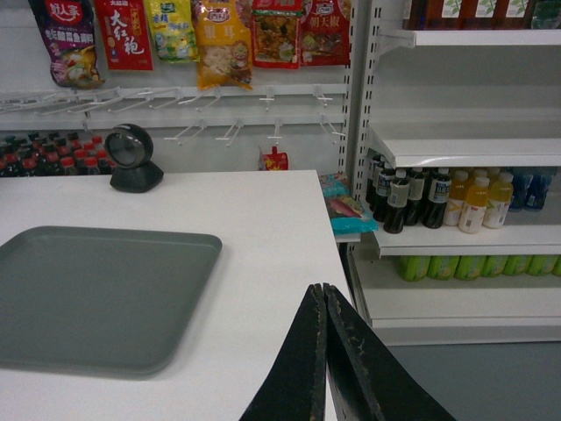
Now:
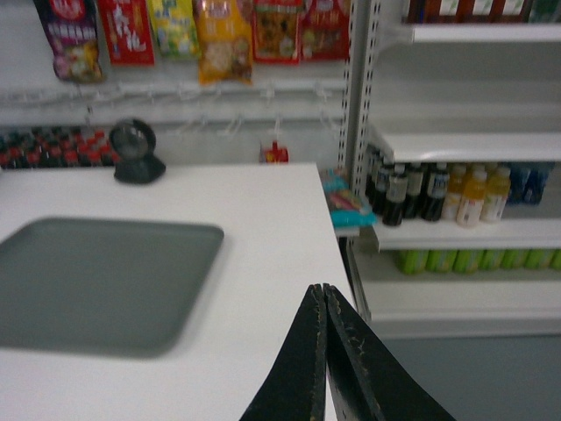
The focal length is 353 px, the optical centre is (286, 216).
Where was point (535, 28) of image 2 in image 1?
[537, 33]
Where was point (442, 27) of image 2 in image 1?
[443, 31]
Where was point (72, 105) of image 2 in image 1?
[69, 110]
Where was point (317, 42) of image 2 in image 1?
[317, 46]
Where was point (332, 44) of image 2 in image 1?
[332, 48]
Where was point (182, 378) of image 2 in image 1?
[177, 398]
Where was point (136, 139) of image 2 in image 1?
[132, 145]
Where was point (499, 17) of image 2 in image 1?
[501, 21]
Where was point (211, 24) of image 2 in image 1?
[210, 28]
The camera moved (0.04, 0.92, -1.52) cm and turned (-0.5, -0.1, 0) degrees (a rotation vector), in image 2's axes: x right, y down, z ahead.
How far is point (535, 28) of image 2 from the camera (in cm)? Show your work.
In image 1: (537, 33)
Lens distortion: small
Corrected for the turn = (537, 33) rotated by (0.5, 0.1, 0) degrees = (539, 29)
Parallax in x = 539 - 535 = 4 px, too small to triangulate
Estimated depth: about 80.1 cm
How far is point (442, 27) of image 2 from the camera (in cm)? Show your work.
In image 1: (443, 31)
Lens distortion: small
Corrected for the turn = (443, 31) rotated by (0.5, 0.1, 0) degrees = (444, 27)
Parallax in x = 444 - 442 = 2 px, too small to triangulate
Estimated depth: about 79.1 cm
